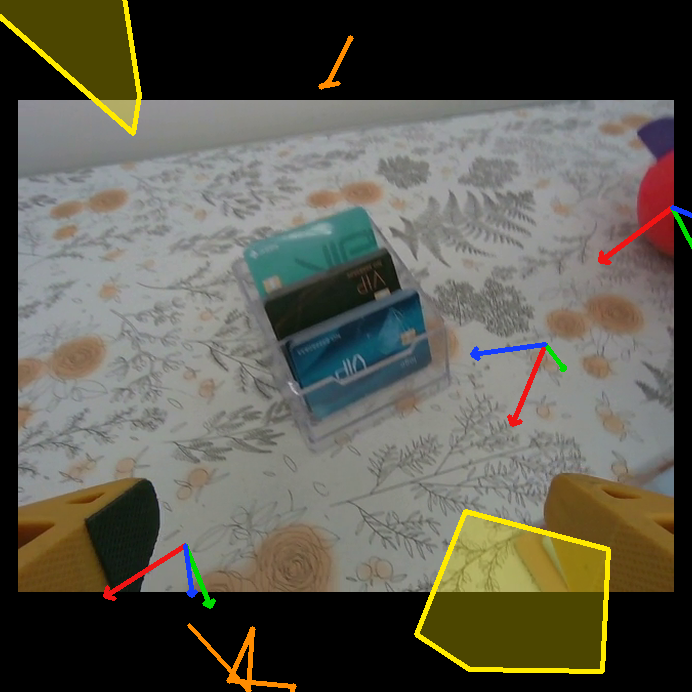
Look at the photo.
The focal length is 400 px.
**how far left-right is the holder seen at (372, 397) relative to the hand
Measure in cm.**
right 1.6

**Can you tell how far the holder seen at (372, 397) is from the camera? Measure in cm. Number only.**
26.4

